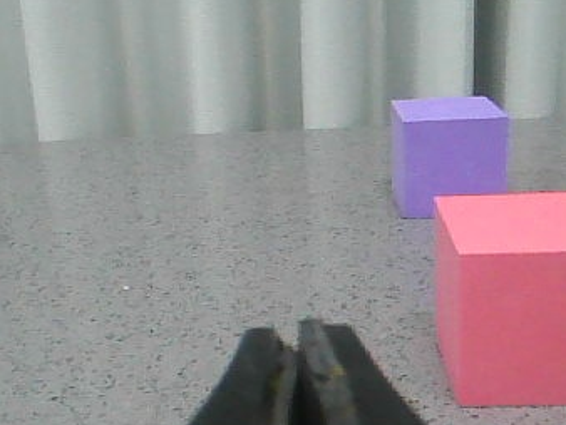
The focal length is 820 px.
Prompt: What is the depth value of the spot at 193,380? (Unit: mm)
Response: 327mm.

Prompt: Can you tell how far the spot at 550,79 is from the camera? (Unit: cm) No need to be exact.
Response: 71cm.

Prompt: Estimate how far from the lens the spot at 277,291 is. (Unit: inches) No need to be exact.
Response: 16in.

